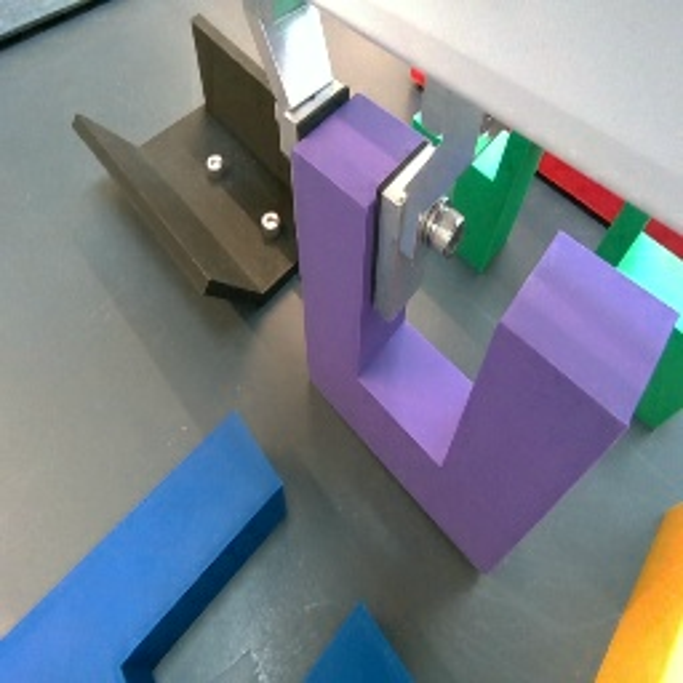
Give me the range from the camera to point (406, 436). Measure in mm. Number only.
160
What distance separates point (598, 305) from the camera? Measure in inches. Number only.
3.9
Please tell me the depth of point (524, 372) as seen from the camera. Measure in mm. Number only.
101
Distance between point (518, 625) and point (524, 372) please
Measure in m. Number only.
0.103
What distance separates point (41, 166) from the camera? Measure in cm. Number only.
25.6
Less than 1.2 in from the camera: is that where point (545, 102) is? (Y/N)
N
